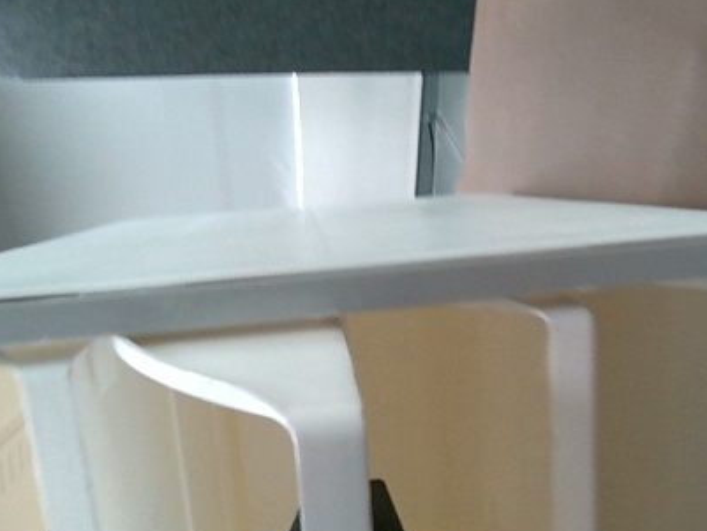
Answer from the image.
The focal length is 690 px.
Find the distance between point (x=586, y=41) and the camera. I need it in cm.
37.1 cm
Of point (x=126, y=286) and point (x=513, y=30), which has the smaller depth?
Point (x=126, y=286)
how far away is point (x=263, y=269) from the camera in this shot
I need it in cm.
17.6 cm
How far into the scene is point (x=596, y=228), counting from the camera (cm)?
20.7 cm
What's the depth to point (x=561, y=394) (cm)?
18.0 cm
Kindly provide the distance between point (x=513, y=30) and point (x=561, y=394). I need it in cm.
37.0 cm
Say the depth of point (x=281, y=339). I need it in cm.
16.8 cm
